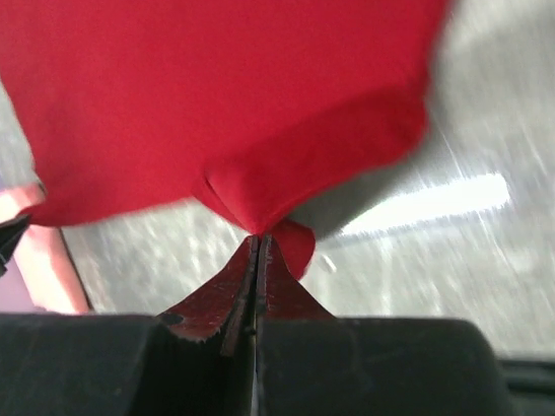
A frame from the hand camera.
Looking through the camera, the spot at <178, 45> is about 12.2 inches away.
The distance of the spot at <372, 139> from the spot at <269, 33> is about 3.8 inches.
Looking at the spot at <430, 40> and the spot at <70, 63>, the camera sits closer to the spot at <430, 40>.
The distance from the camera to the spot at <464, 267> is 9.4 inches.
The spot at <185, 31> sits 11.8 inches from the camera.
